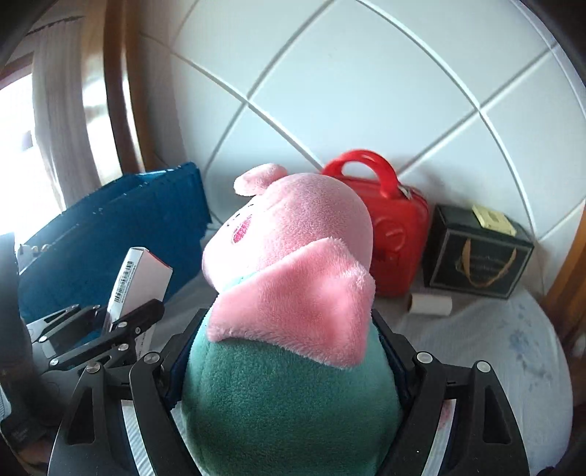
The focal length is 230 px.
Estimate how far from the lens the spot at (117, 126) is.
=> 22.5 in.
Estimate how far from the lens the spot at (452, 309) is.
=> 16.1 in.
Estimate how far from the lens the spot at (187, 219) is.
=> 19.2 in.
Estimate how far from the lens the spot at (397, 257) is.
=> 15.7 in.
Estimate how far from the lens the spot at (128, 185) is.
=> 24.8 in.
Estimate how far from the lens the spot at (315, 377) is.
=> 2.6 in.
